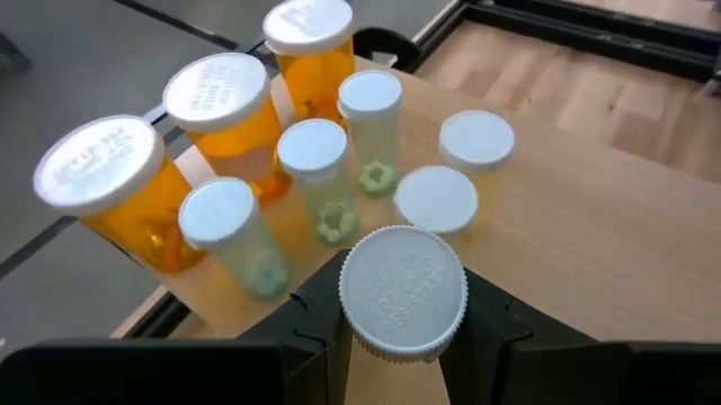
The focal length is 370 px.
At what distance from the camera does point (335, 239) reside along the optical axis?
177mm

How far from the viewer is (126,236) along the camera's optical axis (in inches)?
5.88

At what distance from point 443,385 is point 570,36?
504 mm

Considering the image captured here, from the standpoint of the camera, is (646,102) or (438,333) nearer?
(438,333)

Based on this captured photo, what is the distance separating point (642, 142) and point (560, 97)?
0.327 feet

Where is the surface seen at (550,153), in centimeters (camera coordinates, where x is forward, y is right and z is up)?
(20.0, 10.3, 2.9)

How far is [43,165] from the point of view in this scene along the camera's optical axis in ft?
0.44

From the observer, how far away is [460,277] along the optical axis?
0.08m

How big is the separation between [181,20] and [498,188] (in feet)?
8.89

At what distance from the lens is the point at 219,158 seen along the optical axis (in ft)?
0.53

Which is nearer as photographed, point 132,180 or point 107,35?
point 132,180

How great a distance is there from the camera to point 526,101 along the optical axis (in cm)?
43.1

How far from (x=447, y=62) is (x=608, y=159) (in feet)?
1.10

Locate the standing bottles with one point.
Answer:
(282, 169)

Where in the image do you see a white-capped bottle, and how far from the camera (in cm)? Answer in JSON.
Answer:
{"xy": [402, 290], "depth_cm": 7.5}

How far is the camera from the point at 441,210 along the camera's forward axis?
115 millimetres

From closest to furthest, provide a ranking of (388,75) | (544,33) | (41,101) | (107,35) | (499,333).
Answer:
(499,333) → (388,75) → (544,33) → (41,101) → (107,35)

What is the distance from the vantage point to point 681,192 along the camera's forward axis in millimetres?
179

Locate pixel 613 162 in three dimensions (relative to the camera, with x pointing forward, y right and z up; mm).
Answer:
(194, 134, 23)
